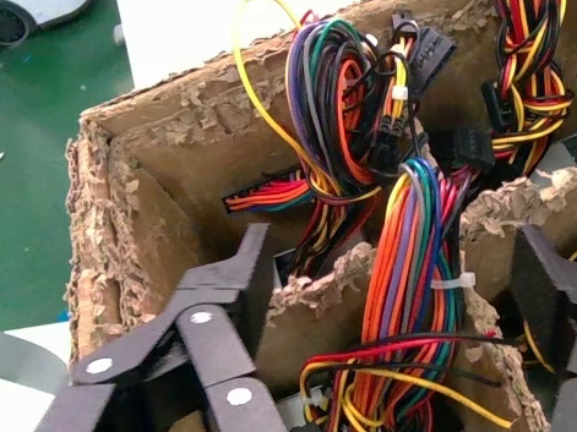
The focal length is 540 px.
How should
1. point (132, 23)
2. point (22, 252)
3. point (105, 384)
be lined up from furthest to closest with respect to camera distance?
point (22, 252) > point (132, 23) > point (105, 384)

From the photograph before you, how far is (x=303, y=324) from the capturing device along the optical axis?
20.2 cm

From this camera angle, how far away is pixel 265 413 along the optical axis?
0.08m

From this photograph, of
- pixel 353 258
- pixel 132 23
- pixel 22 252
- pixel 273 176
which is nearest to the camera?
pixel 353 258

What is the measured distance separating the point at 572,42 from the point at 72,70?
6.013 ft

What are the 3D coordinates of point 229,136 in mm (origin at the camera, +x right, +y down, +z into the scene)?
(-25, -35, 240)

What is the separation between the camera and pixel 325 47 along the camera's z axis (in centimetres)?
17.1

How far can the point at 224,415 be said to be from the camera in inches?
3.28

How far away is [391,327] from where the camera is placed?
0.544 feet

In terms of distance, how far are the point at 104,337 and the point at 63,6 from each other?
2000 millimetres

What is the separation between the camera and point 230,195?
0.26 meters

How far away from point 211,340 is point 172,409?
0.02m

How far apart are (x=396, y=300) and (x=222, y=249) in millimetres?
143

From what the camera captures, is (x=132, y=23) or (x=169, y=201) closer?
(x=169, y=201)

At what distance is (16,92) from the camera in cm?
187.1

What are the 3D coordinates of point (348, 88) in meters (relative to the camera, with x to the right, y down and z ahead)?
(0.022, -0.046, 0.192)

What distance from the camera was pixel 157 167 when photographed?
0.792 ft

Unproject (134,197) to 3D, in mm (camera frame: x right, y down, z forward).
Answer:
(-60, -7, 221)

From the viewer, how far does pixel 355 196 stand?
20.3cm

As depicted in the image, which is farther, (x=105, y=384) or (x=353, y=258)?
(x=353, y=258)

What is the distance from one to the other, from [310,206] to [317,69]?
0.10 metres

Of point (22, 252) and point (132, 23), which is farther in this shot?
point (22, 252)

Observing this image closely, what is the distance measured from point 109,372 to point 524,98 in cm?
18.5
